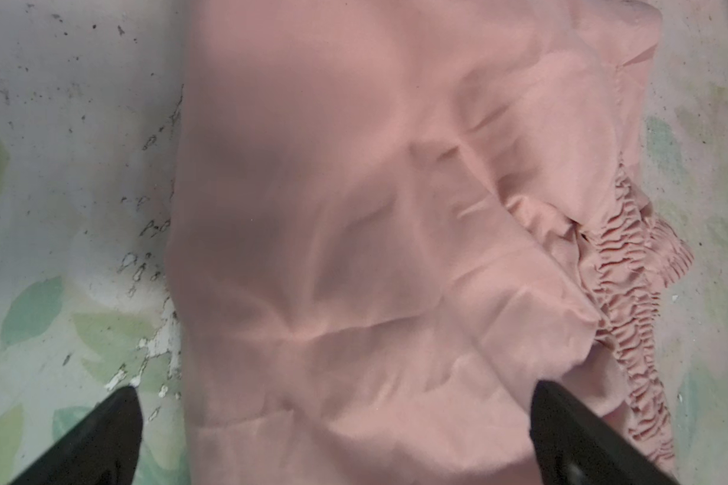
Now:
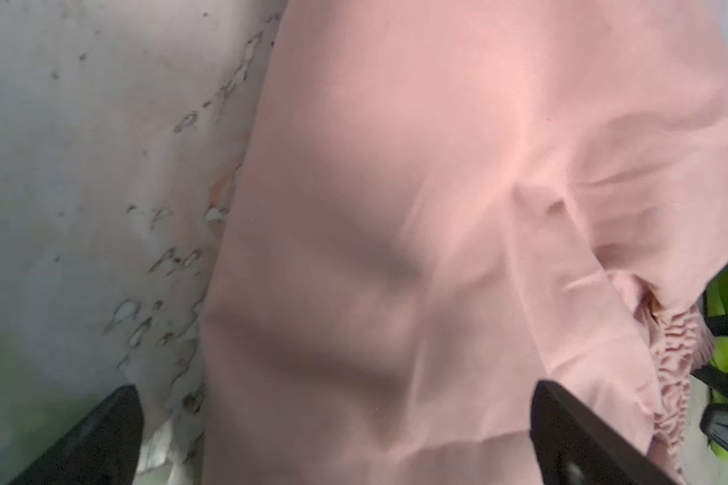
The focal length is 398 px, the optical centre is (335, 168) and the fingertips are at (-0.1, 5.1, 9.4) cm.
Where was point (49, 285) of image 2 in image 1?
[83, 247]
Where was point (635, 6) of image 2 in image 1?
out of view
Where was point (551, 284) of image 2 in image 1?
[447, 214]
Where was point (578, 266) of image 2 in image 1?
[468, 197]
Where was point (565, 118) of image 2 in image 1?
[429, 83]
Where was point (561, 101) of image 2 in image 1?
[419, 72]
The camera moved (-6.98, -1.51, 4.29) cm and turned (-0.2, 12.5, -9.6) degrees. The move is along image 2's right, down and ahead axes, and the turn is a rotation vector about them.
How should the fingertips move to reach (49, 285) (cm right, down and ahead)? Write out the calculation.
In image 1: (83, 247)
Lens distortion: small
Corrected for the turn = (83, 247) rotated by (0.2, -12.5, 9.6) degrees = (-73, 201)
Parallax in x = -73 − 49 = -122 px
Pixels from centre = -73 − 335 = -408 px
Depth = (focal length × move right − pixels from centre × move ahead) ÷ parallax = (398 × (-6.98) − (-408) × 4.29) ÷ (-122) = (-2778.04 − (-1750.32)) ÷ (-122) = -1027.72 ÷ (-122) = 8.4 cm
Right of the camera ≈ -6.1 cm
Down from the camera ≈ 2.3 cm
Offset = (right, down, depth) − fingertips = (-6.1, 2.3, 8.4) − (-0.1, 5.1, 9.4) = (-6.0, -2.8, -1.0) cm
Between the fingers? no
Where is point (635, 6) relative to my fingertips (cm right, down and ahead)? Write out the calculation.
In image 1: out of view, so can't triangulate
Depth ≈ 11.7 cm
Right of the camera ≈ 8.8 cm
Down from the camera ≈ -4.5 cm
Offset = (right, down, depth) − fingertips = (8.8, -4.5, 11.7) − (-0.1, 5.1, 9.4) = (8.9, -9.6, 2.3) cm
Between the fingers? no
